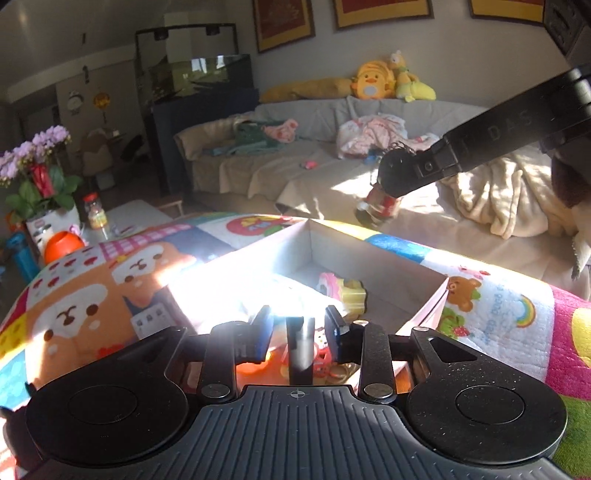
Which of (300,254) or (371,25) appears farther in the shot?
(371,25)

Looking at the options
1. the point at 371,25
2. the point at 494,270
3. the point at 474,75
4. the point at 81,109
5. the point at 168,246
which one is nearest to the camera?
the point at 494,270

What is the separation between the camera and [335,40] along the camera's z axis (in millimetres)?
1492

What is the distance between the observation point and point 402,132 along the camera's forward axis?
1075mm

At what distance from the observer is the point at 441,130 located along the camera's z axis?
3.573ft

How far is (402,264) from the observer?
26.2 cm

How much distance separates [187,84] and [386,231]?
7.033 feet

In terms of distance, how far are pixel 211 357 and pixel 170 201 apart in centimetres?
183.9

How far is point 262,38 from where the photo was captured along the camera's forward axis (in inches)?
75.69

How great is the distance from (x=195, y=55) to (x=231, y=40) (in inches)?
15.55

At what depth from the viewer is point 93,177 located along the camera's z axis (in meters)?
2.968

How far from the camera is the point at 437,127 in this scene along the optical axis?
43.36 inches

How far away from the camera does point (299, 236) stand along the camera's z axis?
0.349m

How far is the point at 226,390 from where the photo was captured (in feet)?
0.197

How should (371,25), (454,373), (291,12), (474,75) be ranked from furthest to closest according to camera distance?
(291,12) > (371,25) > (474,75) > (454,373)

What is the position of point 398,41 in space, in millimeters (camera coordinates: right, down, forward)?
(588, -1166, 1199)

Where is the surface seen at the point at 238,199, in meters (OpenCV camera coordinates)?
(-0.323, -0.246, 1.508)

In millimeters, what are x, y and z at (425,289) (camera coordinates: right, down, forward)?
(126, 45, 247)

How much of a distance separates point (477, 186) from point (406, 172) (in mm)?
700

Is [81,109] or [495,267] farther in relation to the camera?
[81,109]

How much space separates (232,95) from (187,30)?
2.882 feet

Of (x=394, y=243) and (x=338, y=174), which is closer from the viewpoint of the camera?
(x=394, y=243)

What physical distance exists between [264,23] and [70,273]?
2440 millimetres
